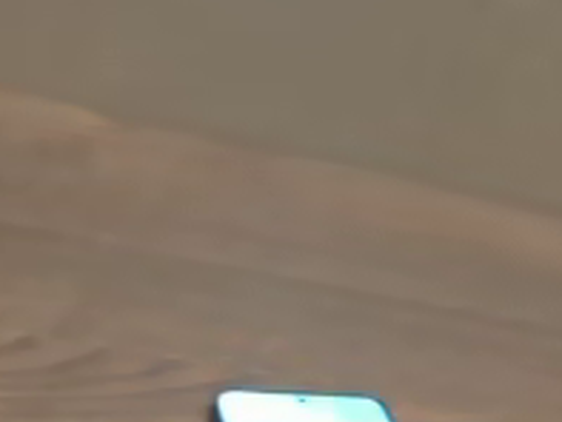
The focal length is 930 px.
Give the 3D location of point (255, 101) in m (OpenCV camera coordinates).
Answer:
(-0.016, -0.069, 0.599)

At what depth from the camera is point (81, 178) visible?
0.514 m

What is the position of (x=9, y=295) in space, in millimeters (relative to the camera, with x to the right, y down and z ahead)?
(-118, 37, 406)

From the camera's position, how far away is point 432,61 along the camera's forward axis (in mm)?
593

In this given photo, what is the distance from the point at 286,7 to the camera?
0.575 m

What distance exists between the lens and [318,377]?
0.406m

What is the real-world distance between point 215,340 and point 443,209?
0.234 metres

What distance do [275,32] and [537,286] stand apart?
0.726ft

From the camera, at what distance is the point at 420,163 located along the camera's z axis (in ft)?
2.039

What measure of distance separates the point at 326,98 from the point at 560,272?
7.19 inches

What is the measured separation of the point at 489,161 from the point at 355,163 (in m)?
0.091

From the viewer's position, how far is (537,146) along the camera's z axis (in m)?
0.620

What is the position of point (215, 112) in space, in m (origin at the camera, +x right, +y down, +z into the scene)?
(-0.042, -0.062, 0.600)

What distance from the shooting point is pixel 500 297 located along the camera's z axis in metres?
0.509

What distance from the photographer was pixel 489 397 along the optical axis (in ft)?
1.391

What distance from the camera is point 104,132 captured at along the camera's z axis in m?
0.572
